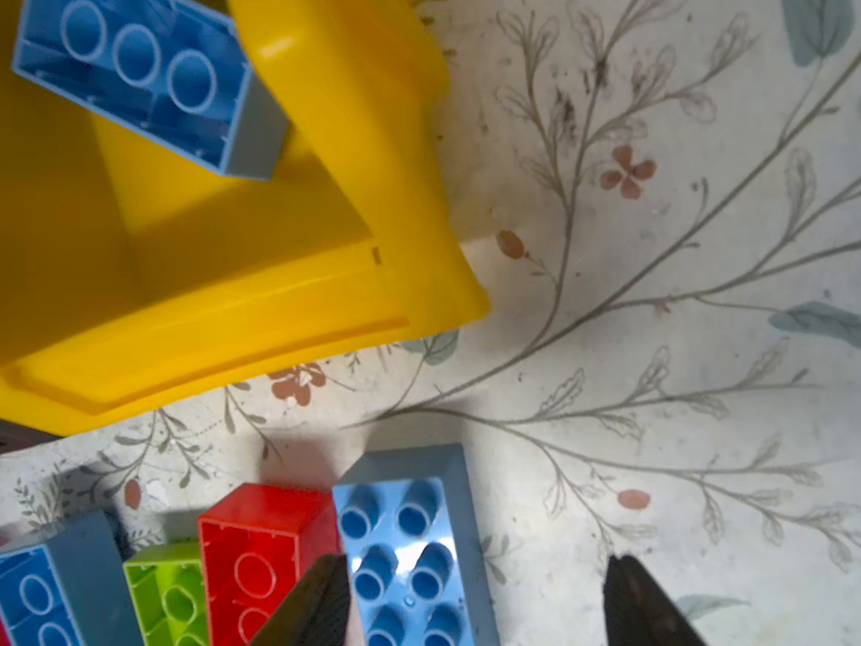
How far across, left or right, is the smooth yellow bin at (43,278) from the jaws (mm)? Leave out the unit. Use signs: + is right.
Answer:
-111
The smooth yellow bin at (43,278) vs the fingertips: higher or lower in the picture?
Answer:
higher
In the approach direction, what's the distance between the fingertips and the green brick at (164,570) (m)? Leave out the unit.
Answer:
0.045
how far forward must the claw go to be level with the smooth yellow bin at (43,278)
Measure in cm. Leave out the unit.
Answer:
5.0
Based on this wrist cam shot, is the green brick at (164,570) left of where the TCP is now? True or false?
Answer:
true
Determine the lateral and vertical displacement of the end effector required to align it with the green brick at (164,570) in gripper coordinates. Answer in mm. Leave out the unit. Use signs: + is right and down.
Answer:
-106, 58
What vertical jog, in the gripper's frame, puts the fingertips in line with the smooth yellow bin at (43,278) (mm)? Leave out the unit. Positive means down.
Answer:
-38
